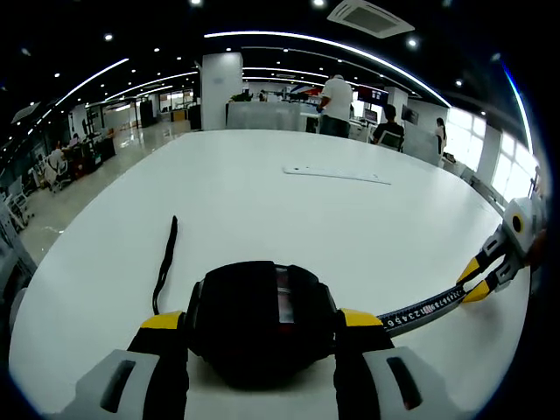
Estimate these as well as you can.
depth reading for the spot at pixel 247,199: 0.290 meters
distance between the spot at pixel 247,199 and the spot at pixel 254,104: 0.951 meters
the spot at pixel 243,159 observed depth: 0.446 meters
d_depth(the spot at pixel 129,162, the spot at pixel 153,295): 2.516 meters
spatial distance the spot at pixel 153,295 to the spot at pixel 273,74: 7.026 meters
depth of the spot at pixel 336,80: 2.034 meters
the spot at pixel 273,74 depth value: 4.913 meters
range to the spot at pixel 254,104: 0.958 meters
